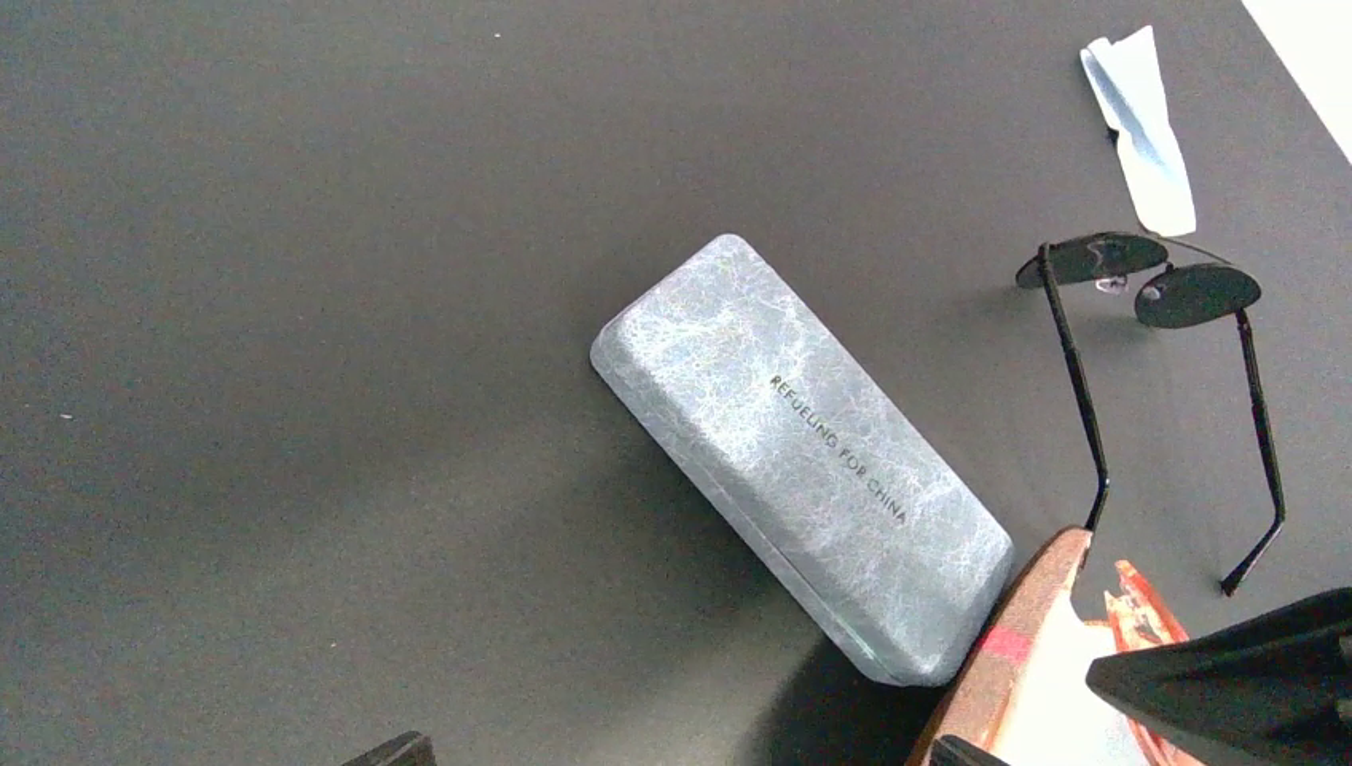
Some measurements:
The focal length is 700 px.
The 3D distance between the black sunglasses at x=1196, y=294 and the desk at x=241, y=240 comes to 0.420 metres.
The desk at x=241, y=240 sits 0.208 metres from the camera.
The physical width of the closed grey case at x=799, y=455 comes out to 0.071 metres.
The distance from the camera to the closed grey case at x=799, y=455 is 0.224 metres.
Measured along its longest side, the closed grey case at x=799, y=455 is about 0.159 metres.
